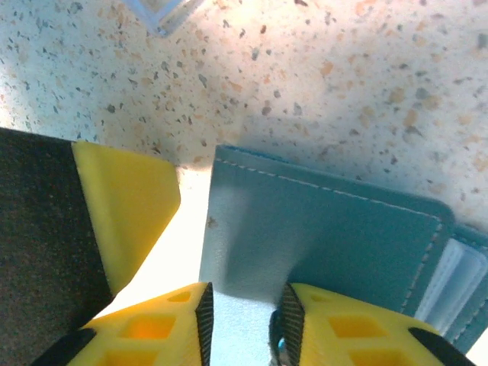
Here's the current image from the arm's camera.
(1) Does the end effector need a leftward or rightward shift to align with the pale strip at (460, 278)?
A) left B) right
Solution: B)
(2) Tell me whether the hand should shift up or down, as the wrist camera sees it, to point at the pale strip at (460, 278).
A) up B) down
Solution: A)
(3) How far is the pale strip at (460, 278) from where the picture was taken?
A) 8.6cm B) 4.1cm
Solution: A)
